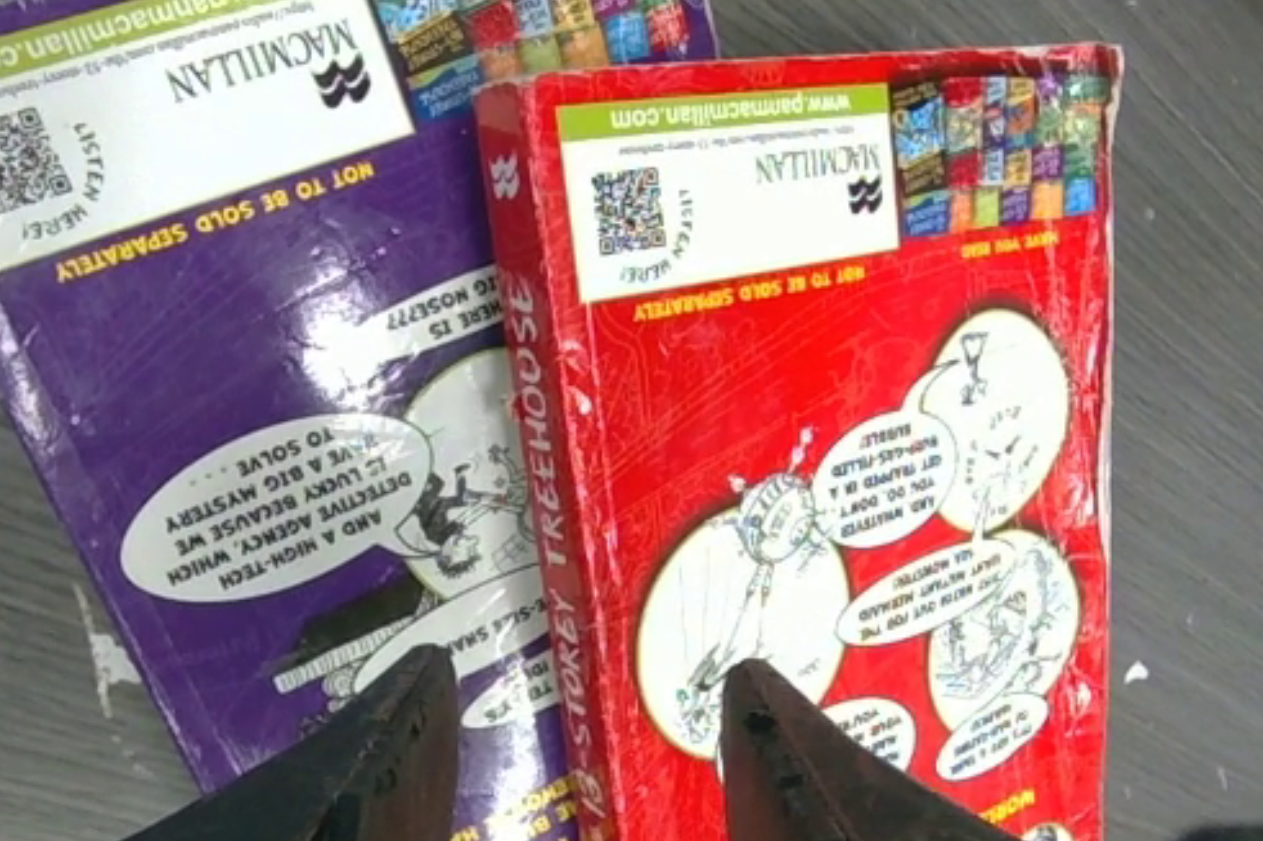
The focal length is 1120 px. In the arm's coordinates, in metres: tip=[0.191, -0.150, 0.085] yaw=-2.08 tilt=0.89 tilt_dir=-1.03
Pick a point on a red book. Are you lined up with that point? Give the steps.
Red book: at (816, 379)
Where the gripper would land if it went straight down: (433, 621)
Error right in the image ≈ 0.061 m
Error up in the image ≈ 0.041 m
Image right, in the arm's axes = (cos(yaw), sin(yaw)) = (cos(-2.08), sin(-2.08)) = (-0.487, -0.873)
Image up, in the arm's axes = (-sin(yaw), cos(yaw)) = (0.873, -0.487)
Move = error right × image right + error up × image up = 0.061 × (-0.487, -0.873) + 0.041 × (0.873, -0.487) = (0.006, -0.073) m
Goal = tip + move = (0.191, -0.150) + (0.006, -0.073) = (0.197, -0.223) m
Length of the move = √(0.006² + (-0.073)²) = 0.073 m
Lined up (within 0.02 m)? 0.073 ≥ 0.02, so no
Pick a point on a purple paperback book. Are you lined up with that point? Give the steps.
Purple paperback book: at (173, 135)
Where the gripper would land if it went straight down: (433, 621)
Error right in the image ≈ -0.040 m
Error up in the image ≈ 0.076 m
Image right, in the arm's axes = (cos(yaw), sin(yaw)) = (cos(-2.08), sin(-2.08)) = (-0.487, -0.873)
Image up, in the arm's axes = (-sin(yaw), cos(yaw)) = (0.873, -0.487)
Move = error right × image right + error up × image up = -0.040 × (-0.487, -0.873) + 0.076 × (0.873, -0.487) = (0.086, -0.002) m
Goal = tip + move = (0.191, -0.150) + (0.086, -0.002) = (0.277, -0.152) m
Length of the move = √(0.086² + (-0.002)²) = 0.086 m
Lined up (within 0.02 m)? 0.086 ≥ 0.02, so no
